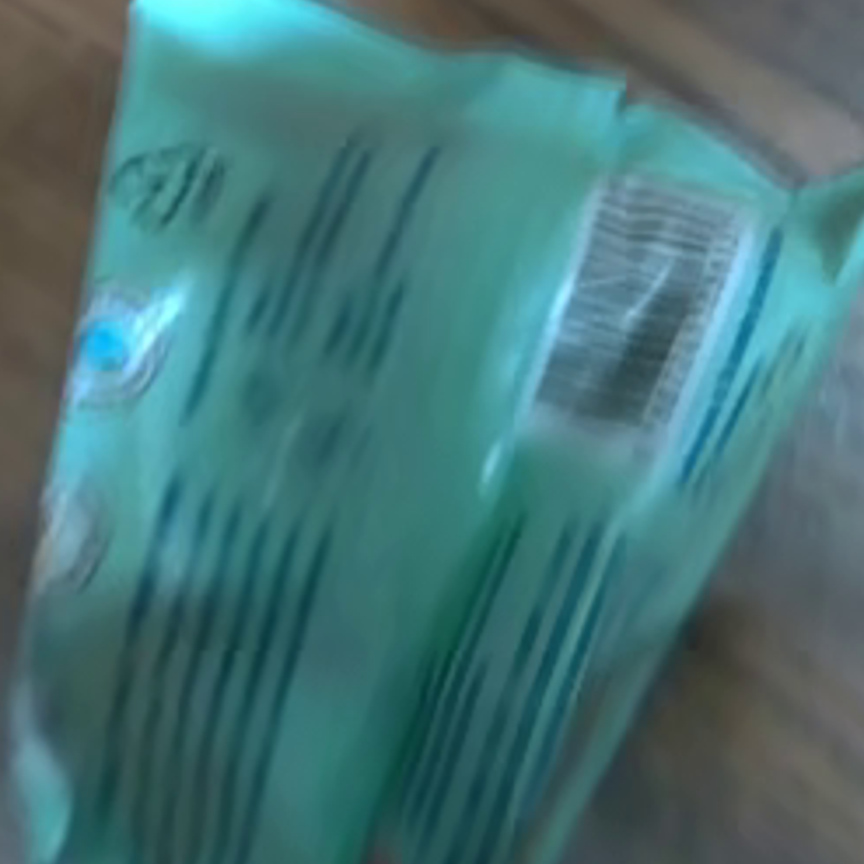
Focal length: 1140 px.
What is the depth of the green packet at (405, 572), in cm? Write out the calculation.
Physical size ≈ 6.0 cm
Edges: (55, 457), (660, 656)
Size in the image = √((660 − 55)² + (656 − 457)²) = 637 px
Depth = focal length × physical size ÷ size in the image = 1140 × 6.0 ÷ 637 = 10.7 cm
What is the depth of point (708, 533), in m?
0.104
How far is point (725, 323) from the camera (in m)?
0.102
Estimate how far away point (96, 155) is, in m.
0.134
